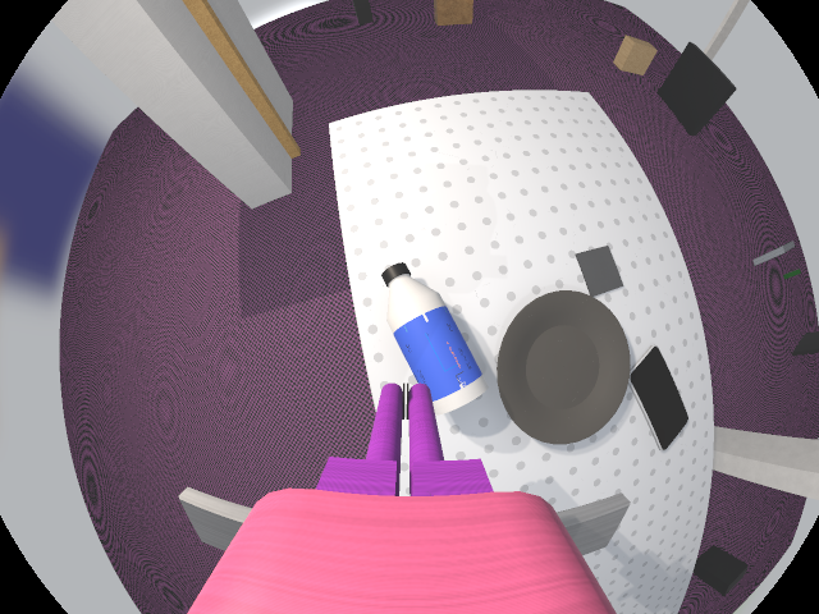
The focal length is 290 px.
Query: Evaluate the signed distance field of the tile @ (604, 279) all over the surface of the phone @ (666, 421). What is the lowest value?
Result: Around 9.4 centimeters
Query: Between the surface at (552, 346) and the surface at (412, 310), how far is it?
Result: Around 17.5 centimeters
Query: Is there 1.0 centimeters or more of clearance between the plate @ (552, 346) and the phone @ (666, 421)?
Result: Yes
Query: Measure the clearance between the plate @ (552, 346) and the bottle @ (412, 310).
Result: Around 1.3 centimeters
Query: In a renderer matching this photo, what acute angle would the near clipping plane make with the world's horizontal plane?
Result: Around 12 deg
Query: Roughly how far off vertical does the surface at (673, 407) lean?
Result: Around 90 deg
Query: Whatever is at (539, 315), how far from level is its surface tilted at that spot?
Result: Around 27 deg
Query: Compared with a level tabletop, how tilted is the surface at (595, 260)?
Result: Around 0 deg
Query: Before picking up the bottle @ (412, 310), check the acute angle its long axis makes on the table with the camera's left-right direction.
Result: Around 63 deg
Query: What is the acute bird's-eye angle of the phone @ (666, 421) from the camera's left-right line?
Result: Around 56 deg
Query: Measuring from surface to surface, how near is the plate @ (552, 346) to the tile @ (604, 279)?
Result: Around 2.1 centimeters
